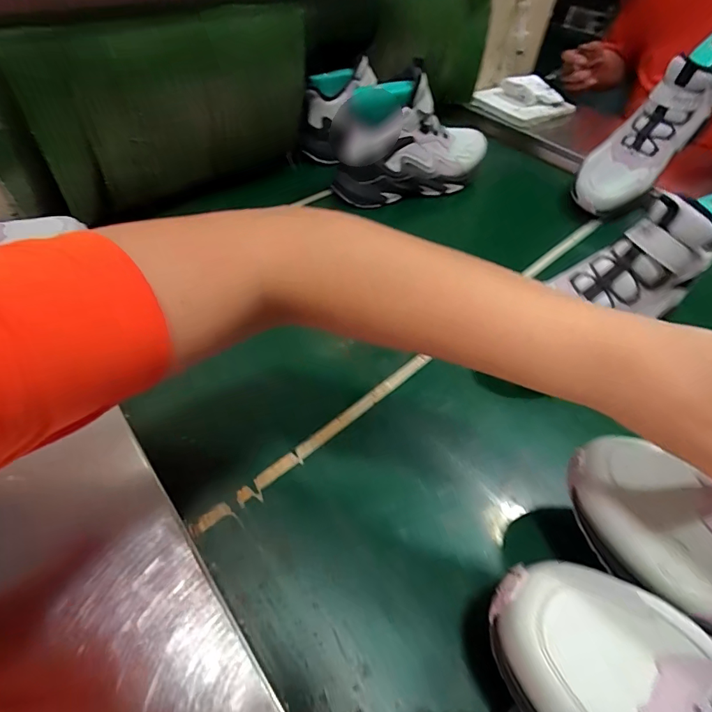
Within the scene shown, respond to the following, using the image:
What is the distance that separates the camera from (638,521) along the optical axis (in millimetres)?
289

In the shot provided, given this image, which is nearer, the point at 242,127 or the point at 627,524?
the point at 627,524

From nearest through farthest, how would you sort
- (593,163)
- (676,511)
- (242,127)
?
1. (676,511)
2. (242,127)
3. (593,163)

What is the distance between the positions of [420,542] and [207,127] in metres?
0.538

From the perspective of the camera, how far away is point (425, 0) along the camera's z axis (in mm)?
613

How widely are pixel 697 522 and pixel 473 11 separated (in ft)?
2.613

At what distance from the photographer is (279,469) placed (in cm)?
38.3

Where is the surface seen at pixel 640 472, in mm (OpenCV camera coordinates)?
(188, 76, 302)

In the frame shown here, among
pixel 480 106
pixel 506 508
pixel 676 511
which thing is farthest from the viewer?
pixel 480 106

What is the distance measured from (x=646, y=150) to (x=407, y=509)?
0.612 meters

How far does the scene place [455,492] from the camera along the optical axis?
1.278 ft

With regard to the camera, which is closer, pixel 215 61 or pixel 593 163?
pixel 215 61

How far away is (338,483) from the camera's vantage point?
38.4 centimetres

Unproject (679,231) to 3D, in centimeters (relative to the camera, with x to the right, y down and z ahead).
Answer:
(28.9, -11.3, 39.0)

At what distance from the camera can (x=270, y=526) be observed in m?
0.358

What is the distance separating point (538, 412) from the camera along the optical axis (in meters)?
0.434

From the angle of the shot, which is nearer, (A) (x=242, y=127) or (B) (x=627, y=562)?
(B) (x=627, y=562)

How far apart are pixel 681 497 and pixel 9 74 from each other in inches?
24.74

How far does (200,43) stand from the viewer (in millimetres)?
446

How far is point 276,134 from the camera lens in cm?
62.9

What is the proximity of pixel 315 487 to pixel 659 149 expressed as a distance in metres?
0.654

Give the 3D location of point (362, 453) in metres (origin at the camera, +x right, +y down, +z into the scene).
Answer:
(0.005, 0.086, 0.401)

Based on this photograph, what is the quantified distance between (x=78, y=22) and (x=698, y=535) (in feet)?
2.115
